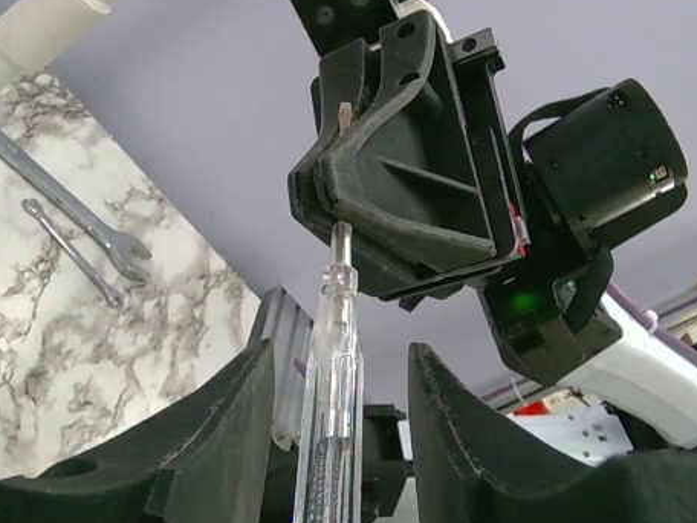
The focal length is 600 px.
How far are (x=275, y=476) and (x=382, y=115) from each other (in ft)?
1.273

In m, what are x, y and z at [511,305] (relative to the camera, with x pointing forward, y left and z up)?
(0.319, -0.087, -0.023)

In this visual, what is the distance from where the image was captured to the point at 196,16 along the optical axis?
0.589 m

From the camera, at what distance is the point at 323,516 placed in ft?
0.353

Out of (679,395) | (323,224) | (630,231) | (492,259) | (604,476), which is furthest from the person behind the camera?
(679,395)

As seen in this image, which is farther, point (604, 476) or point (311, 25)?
point (311, 25)

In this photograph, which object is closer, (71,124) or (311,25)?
(311,25)

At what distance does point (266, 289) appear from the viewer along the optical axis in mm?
748

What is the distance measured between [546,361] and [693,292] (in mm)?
501

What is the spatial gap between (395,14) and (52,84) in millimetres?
446

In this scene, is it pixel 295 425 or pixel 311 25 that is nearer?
pixel 311 25

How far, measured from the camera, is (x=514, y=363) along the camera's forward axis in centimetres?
33.1

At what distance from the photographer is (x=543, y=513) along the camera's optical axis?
4.3cm

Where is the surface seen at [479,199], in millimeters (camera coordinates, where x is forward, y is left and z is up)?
(206, -45, 21)

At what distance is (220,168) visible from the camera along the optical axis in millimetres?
667

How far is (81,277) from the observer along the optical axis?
1.594ft

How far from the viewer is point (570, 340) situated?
0.316 meters

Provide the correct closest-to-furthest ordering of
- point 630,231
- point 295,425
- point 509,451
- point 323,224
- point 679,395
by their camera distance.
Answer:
point 509,451 < point 323,224 < point 630,231 < point 679,395 < point 295,425

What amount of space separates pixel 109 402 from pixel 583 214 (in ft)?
1.159

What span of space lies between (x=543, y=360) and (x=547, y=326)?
0.026 meters

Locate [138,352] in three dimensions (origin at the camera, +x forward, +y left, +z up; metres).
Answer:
(0.497, 0.173, -0.075)

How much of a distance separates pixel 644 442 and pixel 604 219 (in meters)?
0.260

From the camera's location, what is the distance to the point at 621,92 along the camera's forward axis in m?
0.271
